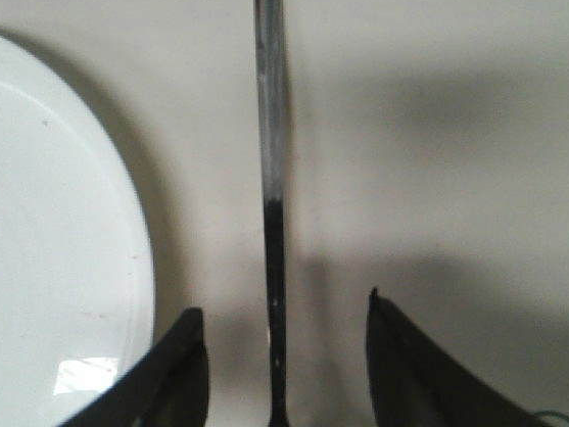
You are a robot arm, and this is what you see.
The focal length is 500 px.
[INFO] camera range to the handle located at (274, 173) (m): 0.17
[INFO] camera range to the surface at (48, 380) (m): 0.17
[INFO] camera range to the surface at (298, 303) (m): 0.16
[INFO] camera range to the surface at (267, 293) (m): 0.16
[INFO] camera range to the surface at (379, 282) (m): 0.16
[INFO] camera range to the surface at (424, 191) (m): 0.16
